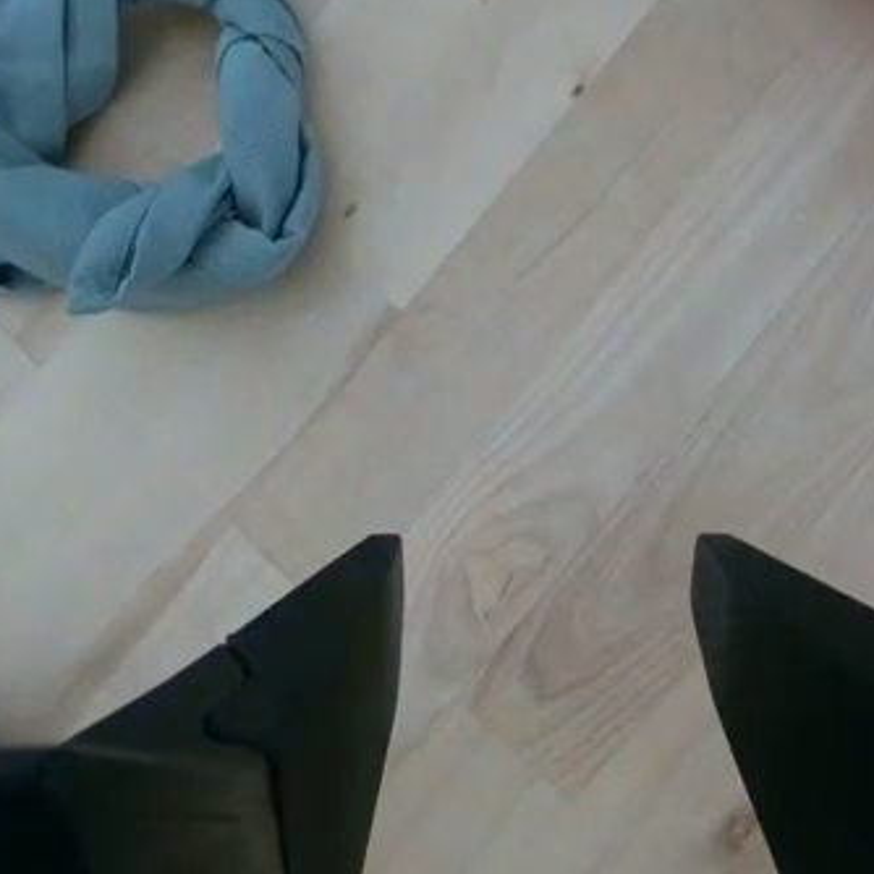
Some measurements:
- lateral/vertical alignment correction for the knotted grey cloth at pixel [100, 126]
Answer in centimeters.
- 14.7 cm to the left; 5.5 cm up
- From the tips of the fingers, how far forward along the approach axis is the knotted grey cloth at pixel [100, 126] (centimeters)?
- approximately 22.5 cm
